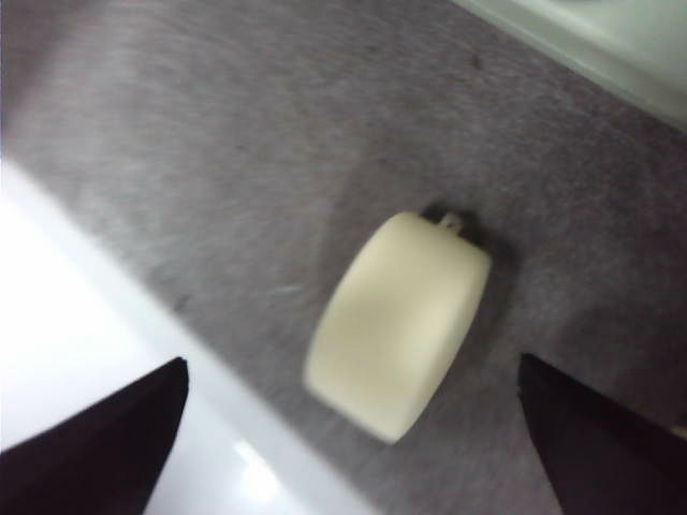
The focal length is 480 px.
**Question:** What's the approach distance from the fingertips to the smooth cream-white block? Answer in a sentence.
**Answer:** Depth-wise, along the approach, the smooth cream-white block lies in front of the fingers by 0.7 cm.

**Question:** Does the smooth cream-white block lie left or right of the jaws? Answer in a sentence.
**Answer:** To reach the smooth cream-white block, the hand has to go right.

